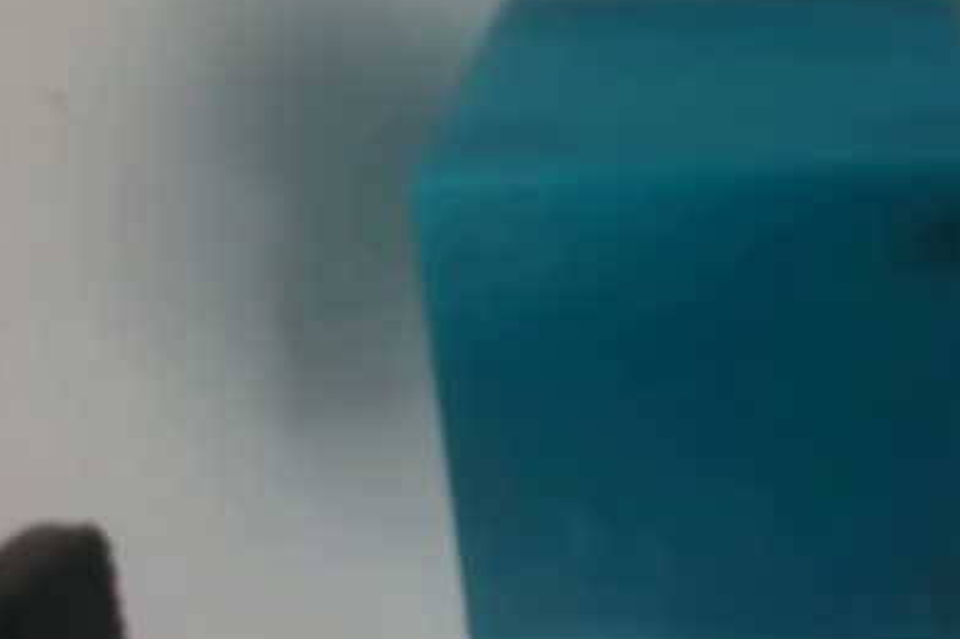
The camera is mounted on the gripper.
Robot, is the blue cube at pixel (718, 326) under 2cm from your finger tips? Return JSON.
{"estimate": false}
